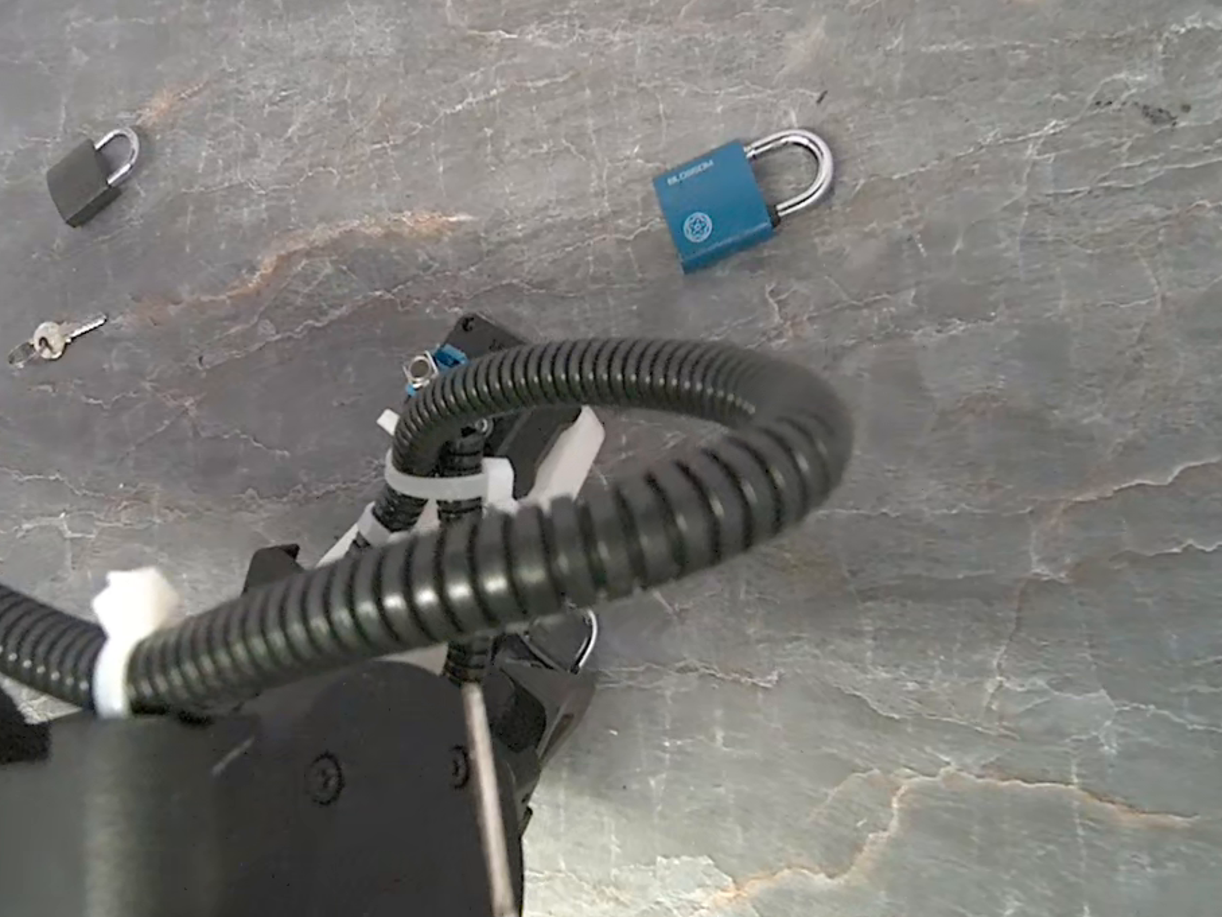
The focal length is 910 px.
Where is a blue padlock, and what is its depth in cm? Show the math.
Pixel: (709, 193)
Edge pixels: (669, 227), (829, 153)
Size in pixels = sqrt((829 - 669)^2 + (227 - 153)^2) = 176 px
Actual size: about 6.6 cm
Depth = focal length * actual size / size in pixels = 910 * 6.6 / 176 = 34.1 cm
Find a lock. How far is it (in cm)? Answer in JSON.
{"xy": [81, 182], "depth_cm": 44.3}
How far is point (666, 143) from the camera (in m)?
0.358
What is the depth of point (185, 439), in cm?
40.6
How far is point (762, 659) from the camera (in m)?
0.311
